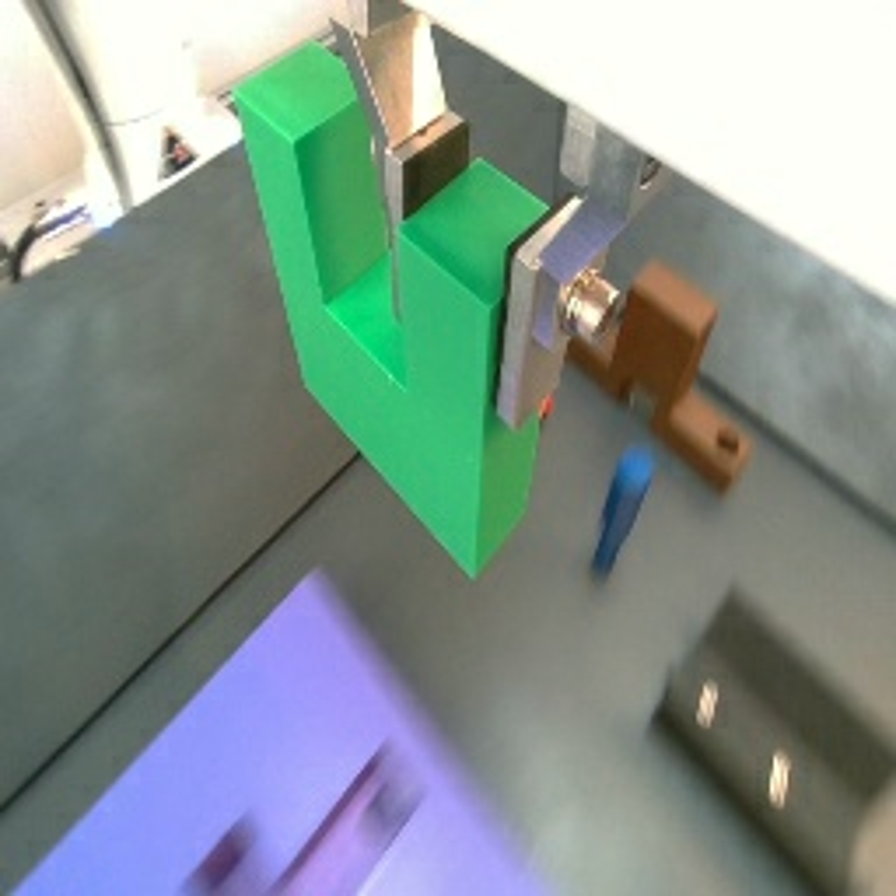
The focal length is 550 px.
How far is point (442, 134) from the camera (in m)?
0.140
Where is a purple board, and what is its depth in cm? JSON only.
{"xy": [264, 754], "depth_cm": 31.9}
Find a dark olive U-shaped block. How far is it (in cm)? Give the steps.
Pixel: (792, 736)
Edges: (733, 795), (835, 694)
Apparent size = √((835 − 733)² + (795 − 694)²) = 144 px
Actual size ≈ 8.7 cm
Distance from the camera = focal length × actual size ÷ apparent size = 550 × 8.7 ÷ 144 = 33.2 cm
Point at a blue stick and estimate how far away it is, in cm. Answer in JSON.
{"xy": [624, 509], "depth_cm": 35.9}
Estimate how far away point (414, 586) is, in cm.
42.5
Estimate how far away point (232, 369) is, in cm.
42.0
